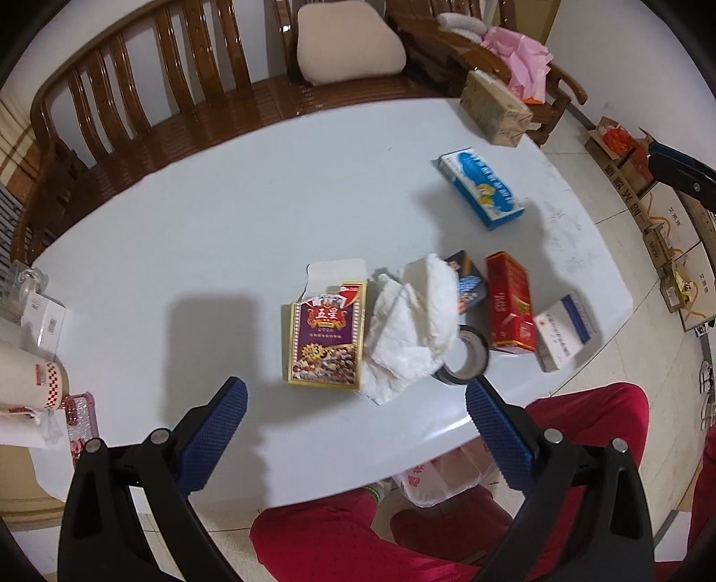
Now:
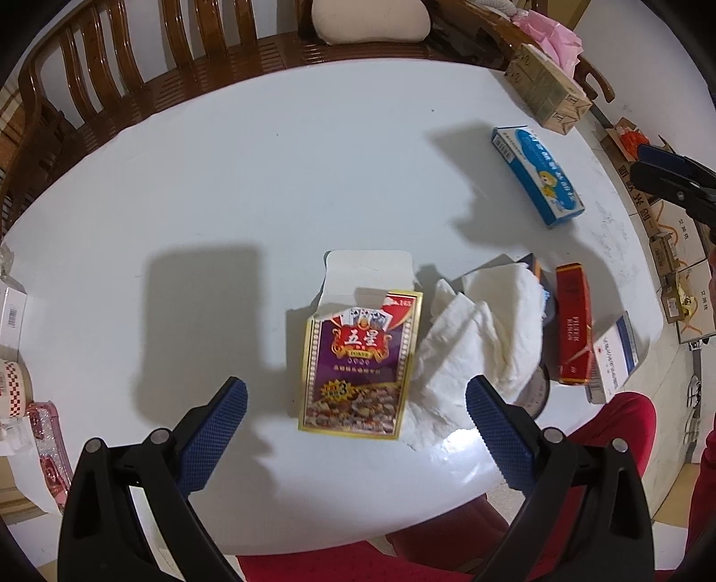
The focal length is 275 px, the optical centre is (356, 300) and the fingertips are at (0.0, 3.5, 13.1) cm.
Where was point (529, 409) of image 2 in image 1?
[473, 371]
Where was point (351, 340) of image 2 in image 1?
[320, 315]
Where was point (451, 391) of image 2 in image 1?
[393, 349]
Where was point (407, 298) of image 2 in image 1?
[355, 286]
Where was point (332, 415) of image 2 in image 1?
[310, 370]
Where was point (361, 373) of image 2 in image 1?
[328, 338]
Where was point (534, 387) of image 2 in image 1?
[476, 354]
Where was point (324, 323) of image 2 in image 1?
[302, 305]
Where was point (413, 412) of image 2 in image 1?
[372, 372]
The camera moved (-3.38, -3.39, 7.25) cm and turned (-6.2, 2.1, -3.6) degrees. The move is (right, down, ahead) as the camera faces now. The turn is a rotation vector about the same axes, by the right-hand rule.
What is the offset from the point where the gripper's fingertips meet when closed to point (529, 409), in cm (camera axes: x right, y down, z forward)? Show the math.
In image 1: (473, 371)
Lens distortion: too large to triangulate
Depth ≈ 15.8 cm
Right of the camera ≈ 12.5 cm
Down from the camera ≈ 7.8 cm
From the fingertips = (right, down, depth) − fingertips = (12.5, 7.8, 15.8) − (0.0, 3.5, 13.1) = (12.5, 4.3, 2.7) cm
Would closing now pinch that exact spot? no
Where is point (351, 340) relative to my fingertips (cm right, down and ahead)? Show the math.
In image 1: (320, 315)
Lens distortion: small
Corrected for the turn = (320, 315) rotated by (6.2, -2.1, 3.6) degrees = (310, 283)
Shift in y = 283 − 340 = -57 px
Pixels from centre = 283 − 300 = -17 px
Depth = (focal length × move down − pixels from centre × move ahead) / shift = (275 × (-3.39) − (-17) × 7.25) / (-57) = (-932.25 − (-123.25)) / (-57) = -809 / (-57) = 14.2 cm
Right of the camera = (x − centre x) × depth / focal length = (351 − 356) × 14.2 / 275 = -0.3 cm
Down from the camera = (y − centre y) × depth / focal length = (340 − 300) × 14.2 / 275 = 2.1 cm
From the fingertips = (right, down, depth) − fingertips = (-0.3, 2.1, 14.2) − (0.0, 3.5, 13.1) = (-0.3, -1.4, 1.1) cm
Would closing now pinch that exact spot? maybe
